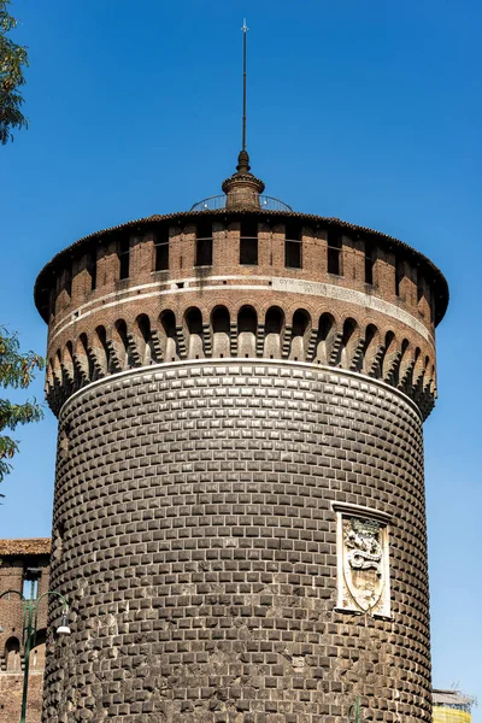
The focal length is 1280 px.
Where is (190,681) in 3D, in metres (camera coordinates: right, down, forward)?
(-0.96, 6.12, 24.45)

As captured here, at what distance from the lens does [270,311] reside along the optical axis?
1065 inches

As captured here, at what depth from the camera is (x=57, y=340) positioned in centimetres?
2992

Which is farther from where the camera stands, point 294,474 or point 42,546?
point 42,546

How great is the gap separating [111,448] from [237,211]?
5.75 meters

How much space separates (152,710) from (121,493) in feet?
14.8

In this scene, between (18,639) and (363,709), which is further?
(18,639)

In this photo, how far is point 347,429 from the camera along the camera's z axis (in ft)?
88.2

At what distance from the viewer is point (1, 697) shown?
3728cm

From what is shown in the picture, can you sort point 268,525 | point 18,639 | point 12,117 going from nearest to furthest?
point 12,117 < point 268,525 < point 18,639

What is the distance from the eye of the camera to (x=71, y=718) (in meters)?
26.0

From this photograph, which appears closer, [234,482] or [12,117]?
[12,117]

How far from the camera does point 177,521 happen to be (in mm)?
25625

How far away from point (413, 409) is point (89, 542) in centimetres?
807

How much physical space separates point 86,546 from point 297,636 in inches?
201

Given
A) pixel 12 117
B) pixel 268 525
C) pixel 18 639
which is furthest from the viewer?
pixel 18 639

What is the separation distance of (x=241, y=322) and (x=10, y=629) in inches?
616

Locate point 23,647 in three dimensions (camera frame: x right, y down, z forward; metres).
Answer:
(-6.41, 8.43, 37.66)

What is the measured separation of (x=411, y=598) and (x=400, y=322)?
6125mm

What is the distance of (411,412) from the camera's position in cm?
2917

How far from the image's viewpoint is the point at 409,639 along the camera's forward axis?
2680 cm

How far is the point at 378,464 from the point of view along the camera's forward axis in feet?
89.2

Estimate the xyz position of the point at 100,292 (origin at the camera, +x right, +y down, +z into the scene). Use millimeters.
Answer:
(-3143, -1551, 28609)
